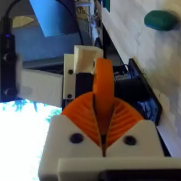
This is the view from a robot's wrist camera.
The real-world length of the dark green vegetable at (161,20) comes to approximately 2.5 inches.
From where the picture was taken, the dark green vegetable at (161,20) is about 11.6 inches away.
